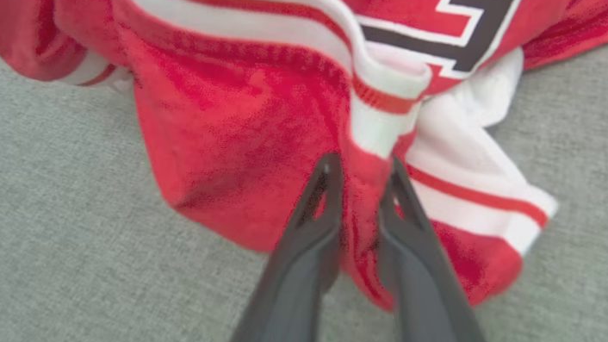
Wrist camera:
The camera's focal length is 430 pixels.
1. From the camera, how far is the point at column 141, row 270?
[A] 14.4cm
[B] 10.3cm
A
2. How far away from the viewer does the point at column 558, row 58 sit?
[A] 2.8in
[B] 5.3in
B
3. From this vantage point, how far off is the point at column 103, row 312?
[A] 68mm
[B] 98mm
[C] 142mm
C
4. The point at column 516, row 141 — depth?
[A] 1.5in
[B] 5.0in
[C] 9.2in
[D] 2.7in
B
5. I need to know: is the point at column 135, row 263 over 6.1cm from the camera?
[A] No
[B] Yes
B
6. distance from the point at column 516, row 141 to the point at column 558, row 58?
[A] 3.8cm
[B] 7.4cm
A
